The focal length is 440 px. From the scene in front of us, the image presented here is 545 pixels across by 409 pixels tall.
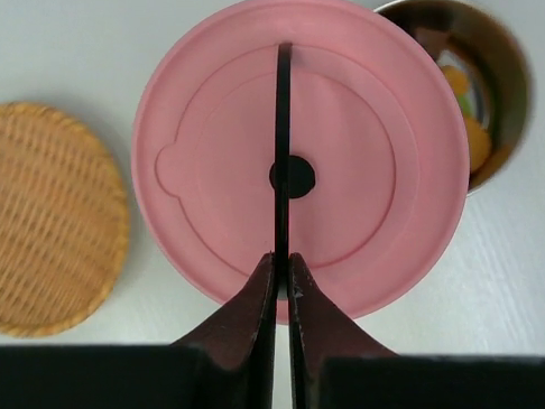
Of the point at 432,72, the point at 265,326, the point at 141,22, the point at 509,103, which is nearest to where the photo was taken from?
the point at 265,326

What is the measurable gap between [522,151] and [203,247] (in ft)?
0.76

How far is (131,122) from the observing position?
0.34 metres

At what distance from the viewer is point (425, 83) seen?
0.15 meters

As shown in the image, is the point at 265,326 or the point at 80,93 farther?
the point at 80,93

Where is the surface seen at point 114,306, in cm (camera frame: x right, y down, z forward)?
(-12.3, 8.0, 34.8)

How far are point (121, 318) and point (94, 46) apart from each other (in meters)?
0.21

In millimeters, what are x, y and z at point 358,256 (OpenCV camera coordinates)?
(34, 20, 171)

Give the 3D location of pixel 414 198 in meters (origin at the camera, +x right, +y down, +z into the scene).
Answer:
(0.053, -0.002, 0.162)

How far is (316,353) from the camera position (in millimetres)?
70

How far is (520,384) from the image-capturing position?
0.03m

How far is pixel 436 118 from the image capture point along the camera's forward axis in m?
0.15

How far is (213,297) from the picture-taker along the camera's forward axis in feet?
0.59

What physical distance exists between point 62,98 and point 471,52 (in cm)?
29.7

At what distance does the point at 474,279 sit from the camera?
299mm

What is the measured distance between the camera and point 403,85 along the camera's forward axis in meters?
0.15

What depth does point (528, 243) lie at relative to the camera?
291 millimetres

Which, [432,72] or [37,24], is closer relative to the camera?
[432,72]

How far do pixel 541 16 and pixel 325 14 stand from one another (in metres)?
0.22

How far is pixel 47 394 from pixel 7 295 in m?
0.38

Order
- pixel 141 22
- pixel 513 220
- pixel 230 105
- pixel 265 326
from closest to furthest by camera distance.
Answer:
pixel 265 326 < pixel 230 105 < pixel 513 220 < pixel 141 22

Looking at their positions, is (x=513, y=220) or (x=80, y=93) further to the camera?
(x=80, y=93)

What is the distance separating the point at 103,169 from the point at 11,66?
12.2cm
